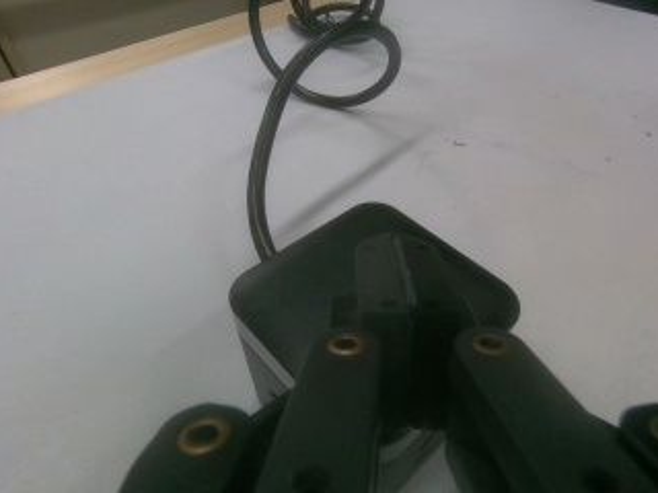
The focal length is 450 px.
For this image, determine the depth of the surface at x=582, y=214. It's roughly 8.7 inches from the lens.
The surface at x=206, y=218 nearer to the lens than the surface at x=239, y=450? No
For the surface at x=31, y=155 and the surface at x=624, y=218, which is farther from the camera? the surface at x=31, y=155
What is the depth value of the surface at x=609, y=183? 9.4 inches or so.
